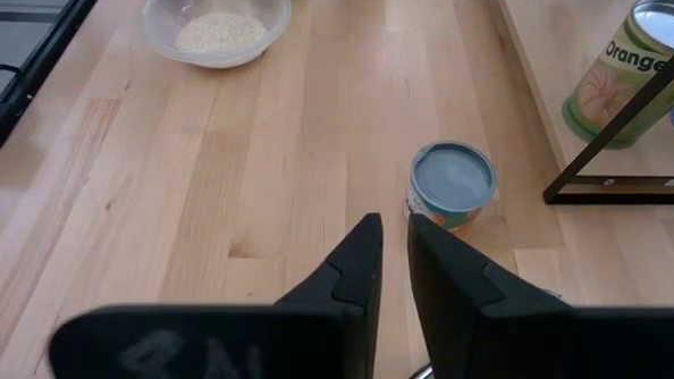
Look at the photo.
> From fingertips to the black frame rail located at <664, 190>, what's the distance?
(a) 0.153 m
(b) 0.333 m
b
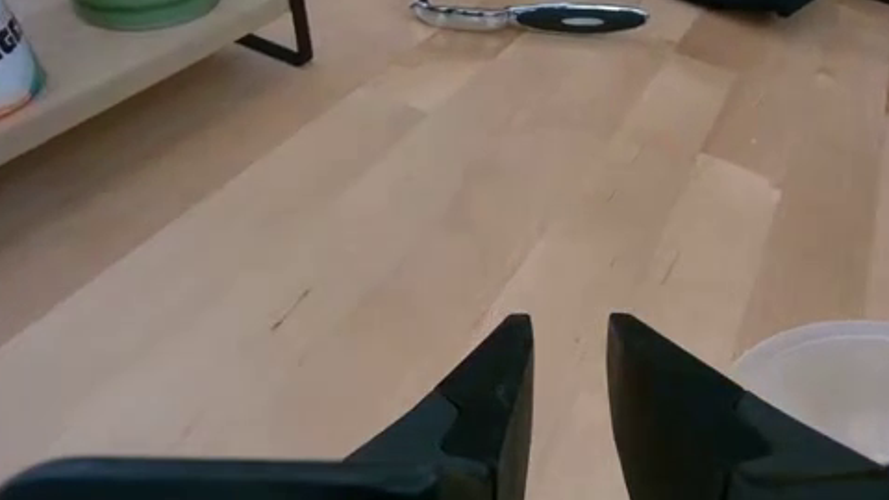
> From fingertips to the metal utensil located at <556, 15>, what's the distance?
(a) 0.175 m
(b) 0.336 m
b
